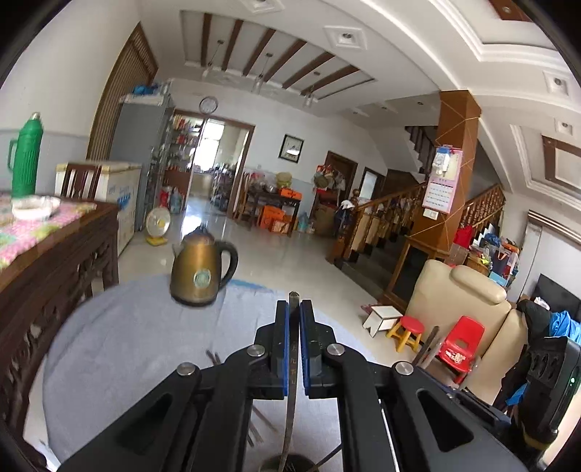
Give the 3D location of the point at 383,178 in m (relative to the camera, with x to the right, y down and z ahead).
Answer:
(2.558, -1.951, 5.493)

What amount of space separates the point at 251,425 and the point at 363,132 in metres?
5.847

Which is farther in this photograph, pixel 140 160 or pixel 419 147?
pixel 419 147

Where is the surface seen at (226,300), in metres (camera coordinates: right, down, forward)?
(-0.202, 0.164, 0.681)

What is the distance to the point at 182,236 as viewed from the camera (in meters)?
2.680

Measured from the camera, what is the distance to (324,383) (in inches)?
2.62

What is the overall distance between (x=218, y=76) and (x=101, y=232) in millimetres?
3868

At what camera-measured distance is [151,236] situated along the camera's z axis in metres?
2.281

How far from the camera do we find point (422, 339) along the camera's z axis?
1602 millimetres

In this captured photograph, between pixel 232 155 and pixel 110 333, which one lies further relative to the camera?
pixel 232 155

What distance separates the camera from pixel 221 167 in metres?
4.286

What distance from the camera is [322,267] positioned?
314.4cm

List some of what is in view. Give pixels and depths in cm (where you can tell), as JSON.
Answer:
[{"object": "dark round metal utensil holder", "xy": [289, 464]}, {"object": "brass-coloured electric kettle", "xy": [200, 269], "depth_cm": 58.0}]

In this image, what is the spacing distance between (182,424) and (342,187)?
550.4cm

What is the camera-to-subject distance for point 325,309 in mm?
2021

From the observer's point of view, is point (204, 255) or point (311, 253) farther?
point (311, 253)

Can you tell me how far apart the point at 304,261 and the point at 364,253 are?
0.982 m

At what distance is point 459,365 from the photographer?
3.637ft
